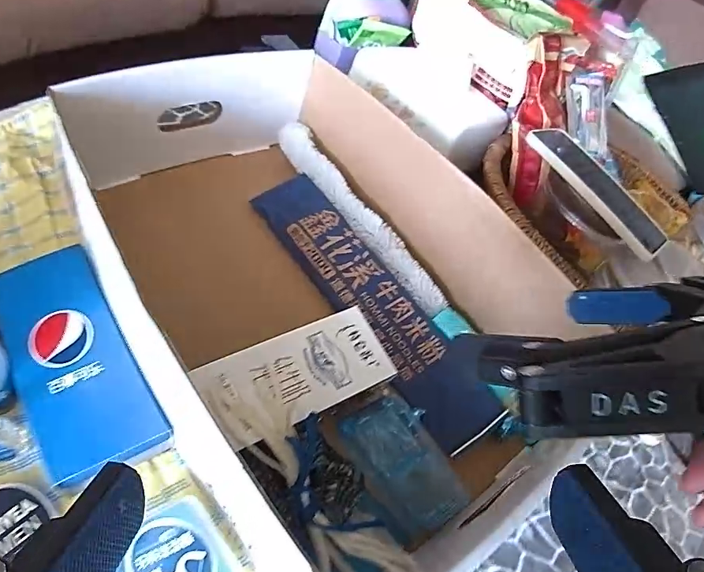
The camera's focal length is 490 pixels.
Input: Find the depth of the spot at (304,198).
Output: 41.8 cm
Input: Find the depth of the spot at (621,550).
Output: 7.1 cm
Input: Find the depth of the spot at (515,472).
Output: 28.6 cm
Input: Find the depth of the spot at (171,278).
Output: 34.9 cm
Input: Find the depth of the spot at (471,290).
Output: 38.4 cm
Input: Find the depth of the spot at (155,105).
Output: 36.7 cm
